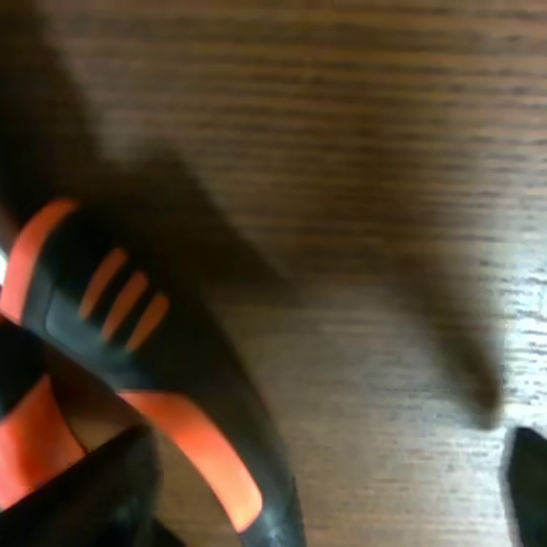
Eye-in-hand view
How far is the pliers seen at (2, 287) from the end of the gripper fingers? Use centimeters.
6.3

